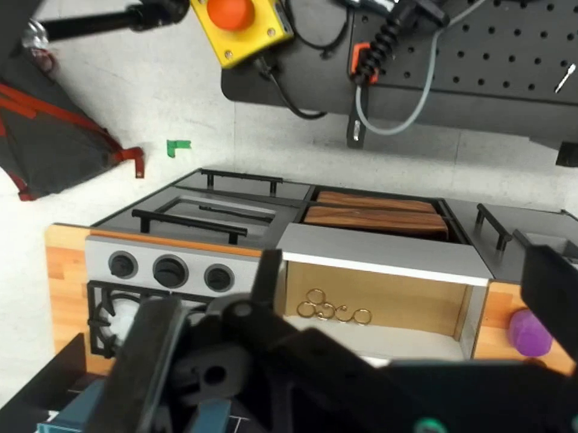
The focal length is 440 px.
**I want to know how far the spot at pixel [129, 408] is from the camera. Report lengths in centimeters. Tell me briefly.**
Looks like 8.5 centimeters.

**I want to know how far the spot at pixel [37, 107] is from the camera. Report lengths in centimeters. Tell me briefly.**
Looks like 123.0 centimeters.

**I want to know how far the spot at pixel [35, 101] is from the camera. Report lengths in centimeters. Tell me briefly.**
Looks like 122.4 centimeters.

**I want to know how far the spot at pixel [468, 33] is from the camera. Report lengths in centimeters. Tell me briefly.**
Looks like 44.6 centimeters.

